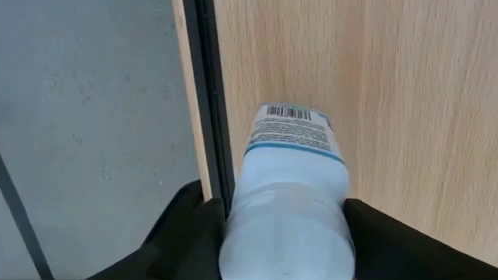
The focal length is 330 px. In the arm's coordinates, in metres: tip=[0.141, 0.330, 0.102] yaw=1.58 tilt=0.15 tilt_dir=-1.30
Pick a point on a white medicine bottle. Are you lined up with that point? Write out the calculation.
White medicine bottle: at (286, 223)
Where the gripper would land: (290, 213)
Offset right in the image ≈ 0.000 m
Offset up in the image ≈ 0.010 m (measured parallel to the ground, though from here the point appears below the landing spot)
Image right, in the arm's axes = (cos(yaw), sin(yaw)) = (cos(1.58), sin(1.58)) = (-0.009, 1.000)
Image up, in the arm's axes = (-sin(yaw), cos(yaw)) = (-1.000, -0.009)
Move = offset right * image right + offset up * image up = 0.000 * (-0.009, 1.000) + 0.010 * (-1.000, -0.009) = (-0.010, 0.000) m
Goal = tip + move = (0.141, 0.330) + (-0.010, 0.000) = (0.131, 0.330) m
Length of the move = sqrt((-0.010)^2 + 0.000^2) = 0.010 m
Lined up (within 0.02 m)? 0.010 < 0.02, so yes
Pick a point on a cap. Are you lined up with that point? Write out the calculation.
Cap: at (282, 190)
Where the gripper would land: (290, 213)
Offset right in the image ≈ -0.003 m
Offset up in the image ≈ 0.015 m
Image right, in the arm's axes = (cos(yaw), sin(yaw)) = (cos(1.58), sin(1.58)) = (-0.009, 1.000)
Image up, in the arm's axes = (-sin(yaw), cos(yaw)) = (-1.000, -0.009)
Move = offset right * image right + offset up * image up = -0.003 * (-0.009, 1.000) + 0.015 * (-1.000, -0.009) = (-0.015, -0.003) m
Goal = tip + move = (0.141, 0.330) + (-0.015, -0.003) = (0.126, 0.327) m
Length of the move = sqrt((-0.015)^2 + (-0.003)^2) = 0.015 m
Lined up (within 0.02 m)? 0.015 < 0.02, so yes
